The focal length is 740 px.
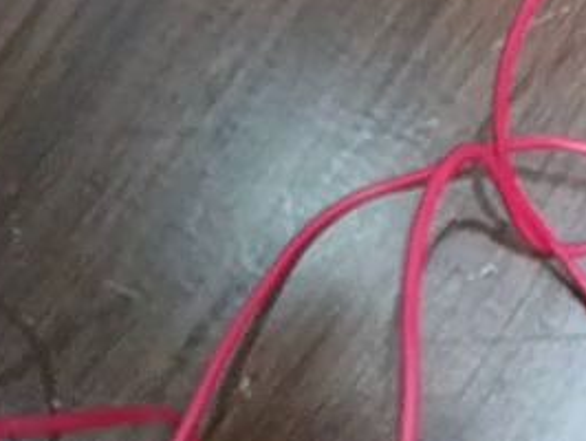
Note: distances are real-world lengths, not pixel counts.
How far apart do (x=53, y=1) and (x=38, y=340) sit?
60 millimetres

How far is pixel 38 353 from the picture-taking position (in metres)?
0.11

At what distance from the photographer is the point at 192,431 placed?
110mm

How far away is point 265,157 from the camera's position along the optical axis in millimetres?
117

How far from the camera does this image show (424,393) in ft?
0.36

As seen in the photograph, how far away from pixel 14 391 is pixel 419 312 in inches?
2.59

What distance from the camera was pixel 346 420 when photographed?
0.11m

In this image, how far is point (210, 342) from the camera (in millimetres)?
112

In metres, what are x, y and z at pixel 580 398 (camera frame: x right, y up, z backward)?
(0.045, -0.028, -0.107)

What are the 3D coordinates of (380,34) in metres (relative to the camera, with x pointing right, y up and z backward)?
(0.014, 0.031, -0.120)

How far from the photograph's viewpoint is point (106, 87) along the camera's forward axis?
121mm

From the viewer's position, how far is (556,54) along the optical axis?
11.8 cm

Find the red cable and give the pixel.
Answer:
[529, 214]
